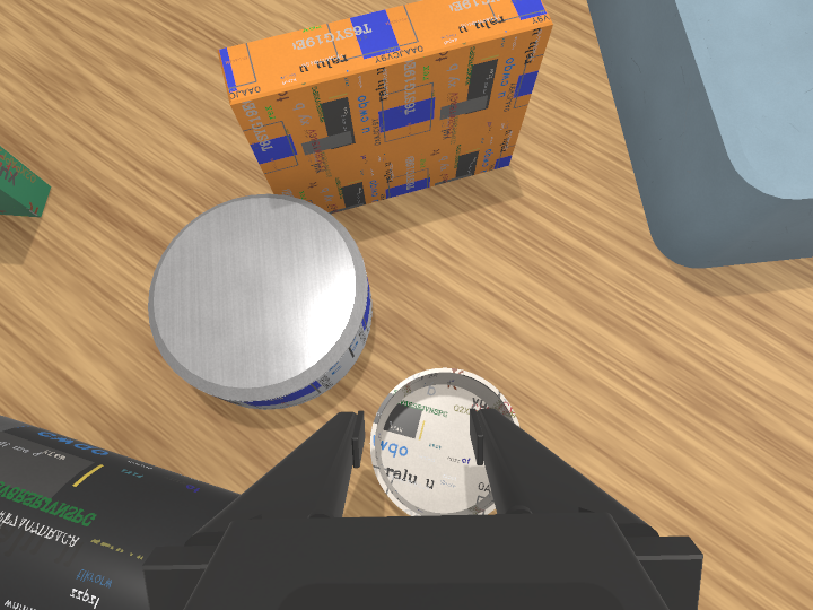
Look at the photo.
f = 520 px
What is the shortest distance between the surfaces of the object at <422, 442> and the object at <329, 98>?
approx. 88 mm

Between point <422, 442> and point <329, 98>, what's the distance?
approx. 135 mm

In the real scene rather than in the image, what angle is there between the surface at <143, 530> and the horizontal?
approx. 39°

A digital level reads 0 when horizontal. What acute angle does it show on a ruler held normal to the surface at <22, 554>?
approx. 80°

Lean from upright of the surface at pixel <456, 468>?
approx. 90°

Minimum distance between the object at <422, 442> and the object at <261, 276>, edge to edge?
approx. 22 mm

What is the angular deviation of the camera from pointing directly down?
approx. 18°

